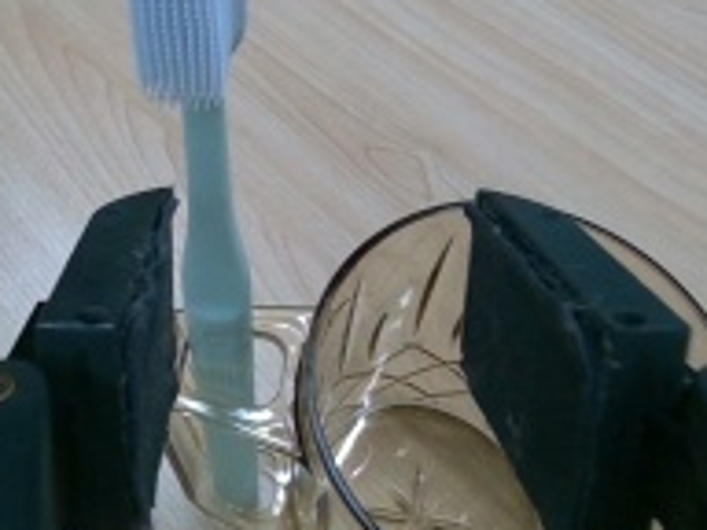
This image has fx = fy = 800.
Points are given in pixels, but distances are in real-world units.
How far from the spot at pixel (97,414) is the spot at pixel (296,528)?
about 0.148 m

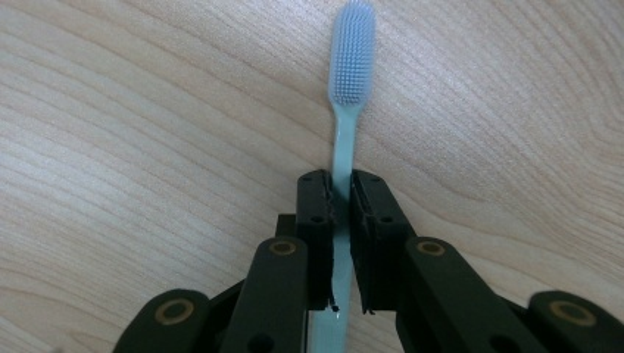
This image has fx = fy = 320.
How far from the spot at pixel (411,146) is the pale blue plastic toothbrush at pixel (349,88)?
about 0.028 m

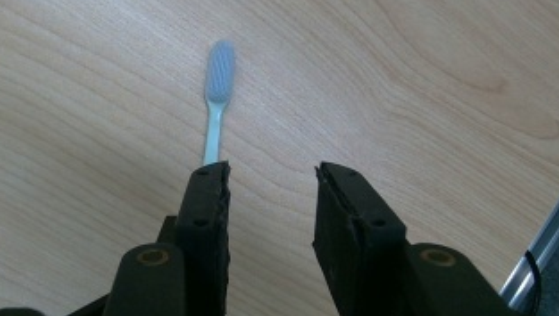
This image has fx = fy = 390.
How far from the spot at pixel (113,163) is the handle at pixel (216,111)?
about 0.054 m

